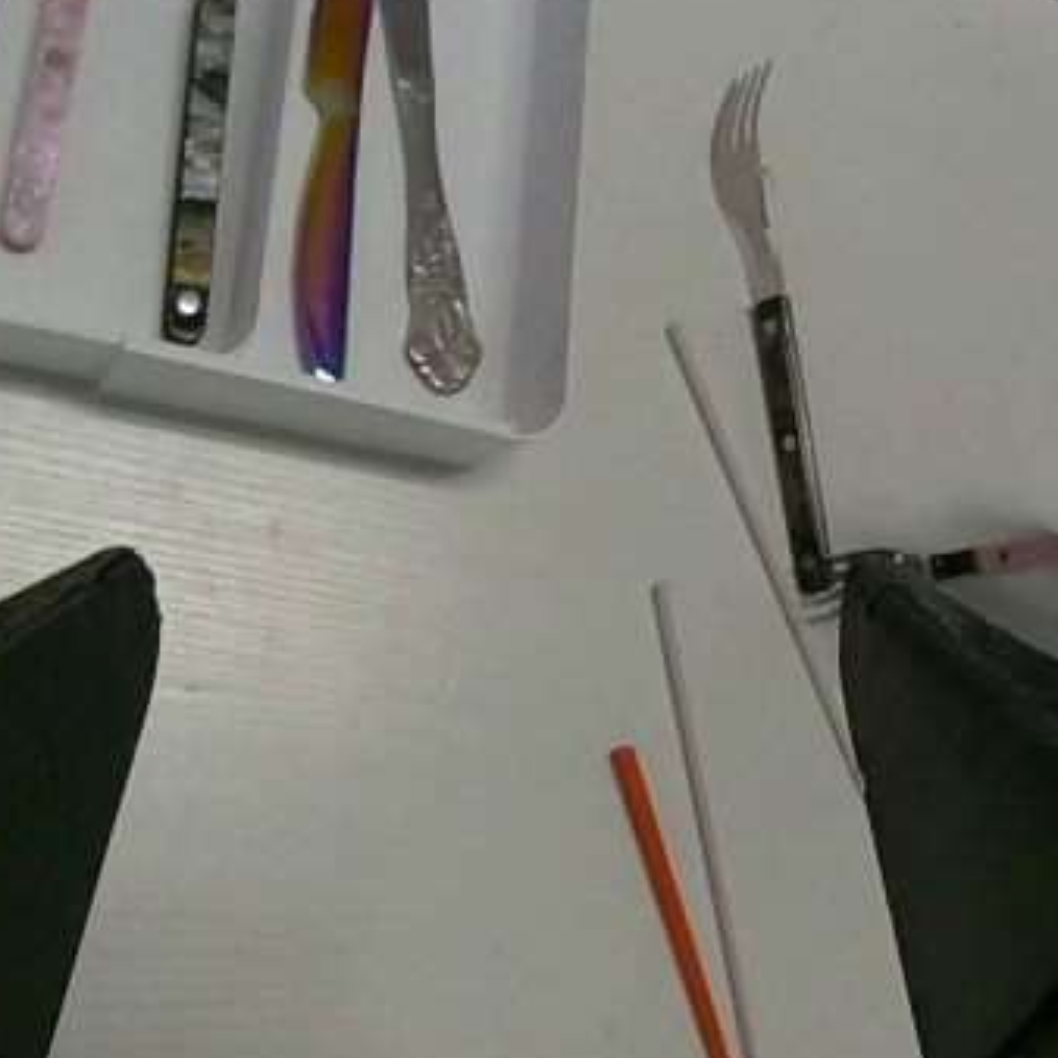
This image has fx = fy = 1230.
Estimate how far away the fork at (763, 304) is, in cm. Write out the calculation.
Physical span ≈ 21.1 cm
Edges: (735, 83), (801, 592)
Apparent span = √((801 − 735)² + (592 − 83)²) = 513 px
Depth = focal length × physical span ÷ apparent span = 1230 × 21.1 ÷ 513 = 50.6 cm
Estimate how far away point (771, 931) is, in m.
0.427
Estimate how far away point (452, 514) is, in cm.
40.4
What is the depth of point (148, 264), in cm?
36.8
